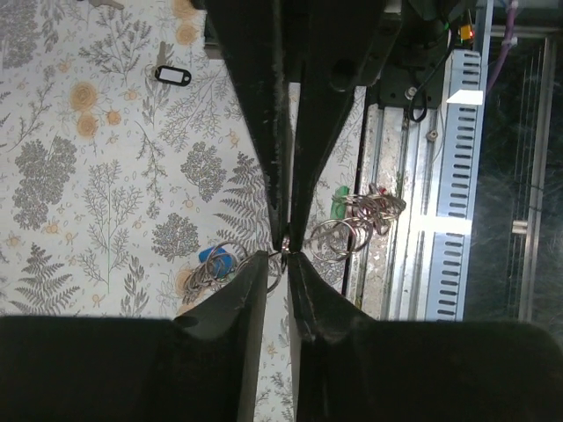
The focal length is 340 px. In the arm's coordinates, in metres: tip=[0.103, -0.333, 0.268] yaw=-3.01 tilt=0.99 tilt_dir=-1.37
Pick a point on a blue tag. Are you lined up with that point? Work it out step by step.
Blue tag: pixel (221, 260)
Going straight down, the gripper lands at: (301, 255)
Error right in the picture ≈ -0.097 m
Error up in the picture ≈ -0.006 m
Picture right, in the arm's axes = (cos(yaw), sin(yaw)) = (cos(-3.01), sin(-3.01)) = (-0.991, -0.131)
Picture up, in the arm's axes = (-sin(yaw), cos(yaw)) = (0.131, -0.991)
Move = error right * picture right + error up * picture up = -0.097 * (-0.991, -0.131) + (-0.006) * (0.131, -0.991) = (0.095, 0.019) m
Target = tip + move = (0.103, -0.333) + (0.095, 0.019) = (0.198, -0.314) m
Length of the move = sqrt(0.095^2 + 0.019^2) = 0.097 m
Lined up (within 0.02 m)? 0.097 >= 0.02, so no
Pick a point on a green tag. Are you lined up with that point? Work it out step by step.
Green tag: pixel (340, 204)
Going straight down, the gripper lands at: (301, 255)
Error right in the picture ≈ 0.046 m
Error up in the picture ≈ 0.060 m
Picture right, in the arm's axes = (cos(yaw), sin(yaw)) = (cos(-3.01), sin(-3.01)) = (-0.991, -0.131)
Picture up, in the arm's axes = (-sin(yaw), cos(yaw)) = (0.131, -0.991)
Move = error right * picture right + error up * picture up = 0.046 * (-0.991, -0.131) + 0.060 * (0.131, -0.991) = (-0.038, -0.065) m
Target = tip + move = (0.103, -0.333) + (-0.038, -0.065) = (0.065, -0.398) m
Length of the move = sqrt((-0.038)^2 + (-0.065)^2) = 0.075 m
Lined up (within 0.02 m)? 0.075 >= 0.02, so no
